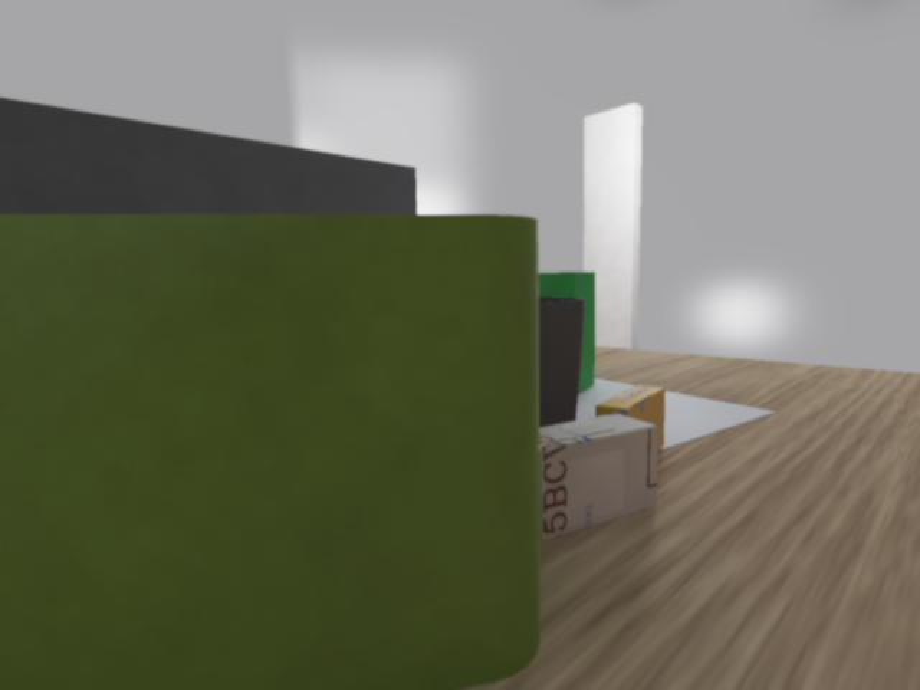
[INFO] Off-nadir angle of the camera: 83°
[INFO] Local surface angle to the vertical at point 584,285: 0°
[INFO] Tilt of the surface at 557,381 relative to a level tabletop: 86°
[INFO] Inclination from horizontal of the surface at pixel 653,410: 90°
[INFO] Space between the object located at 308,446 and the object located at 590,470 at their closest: 12 mm
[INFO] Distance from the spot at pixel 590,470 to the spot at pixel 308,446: 136 mm
